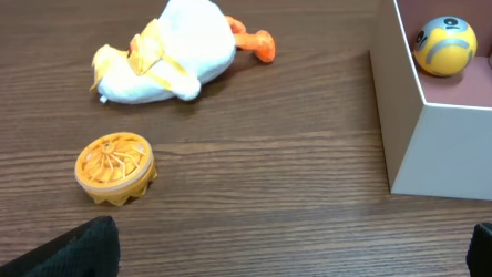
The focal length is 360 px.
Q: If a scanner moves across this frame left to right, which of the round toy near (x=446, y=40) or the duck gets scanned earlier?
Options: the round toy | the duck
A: the duck
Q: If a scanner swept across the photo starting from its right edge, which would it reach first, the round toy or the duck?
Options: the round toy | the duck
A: the round toy
